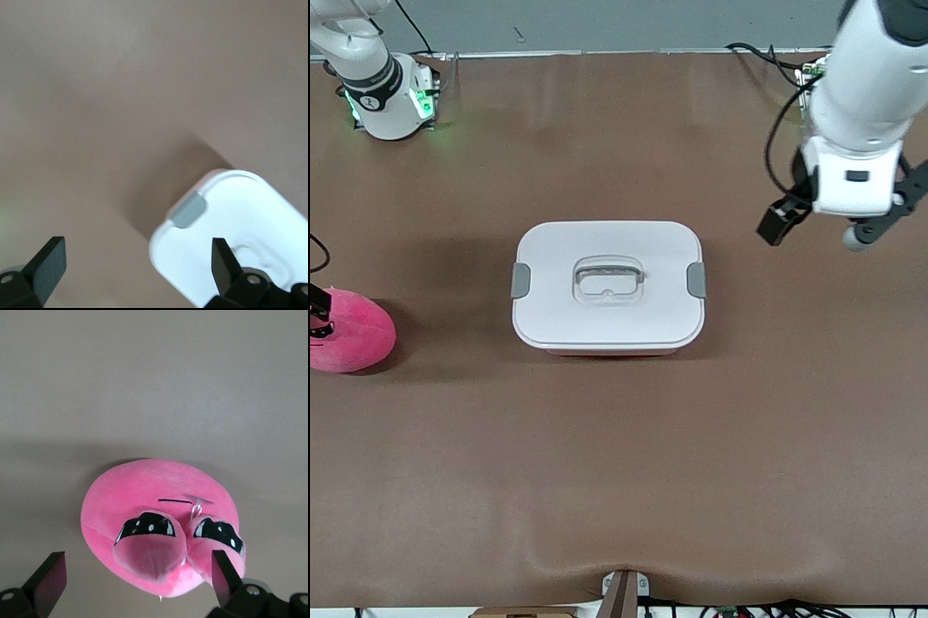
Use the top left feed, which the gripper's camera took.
For alignment with the box at (267,217), the direction of travel is right.
The forward offset of the box at (267,217) from the gripper's fingertips along the tool axis is 0.228 meters.
